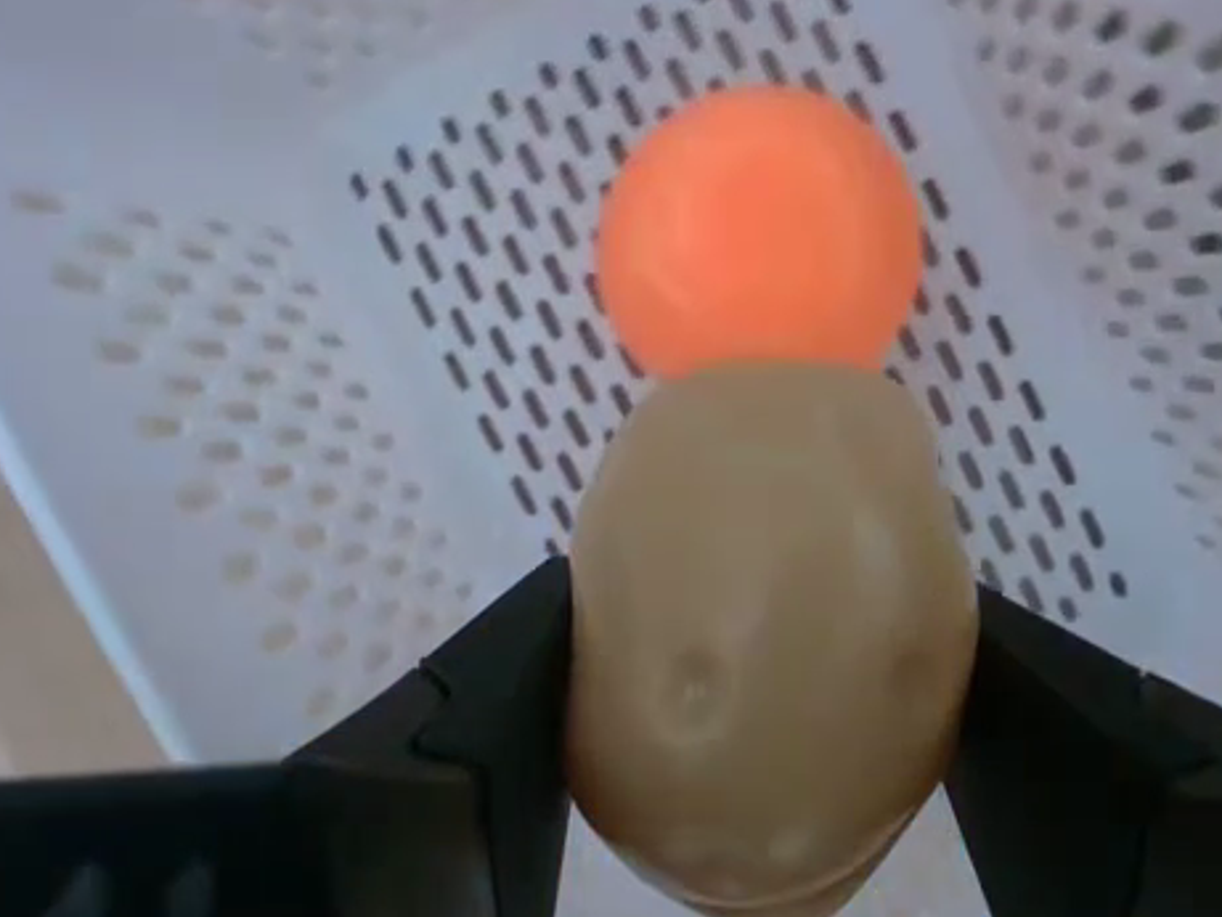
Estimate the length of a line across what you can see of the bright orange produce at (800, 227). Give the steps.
Physical size ≈ 4.7 cm
Edges: (601, 236), (919, 223)
Apparent size = √((919 - 601)² + (236 - 223)²) = 318 px
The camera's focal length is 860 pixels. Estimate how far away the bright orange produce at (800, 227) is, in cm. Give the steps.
Distance = focal length · physical size / apparent size = 860 · 4.7 / 318 = 12.7 cm
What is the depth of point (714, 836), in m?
0.07
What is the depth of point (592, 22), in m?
0.16
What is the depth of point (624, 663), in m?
0.07
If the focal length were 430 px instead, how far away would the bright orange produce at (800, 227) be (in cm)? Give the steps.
Distance = focal length · physical size / apparent size = 430 · 4.7 / 318 = 6.4 cm
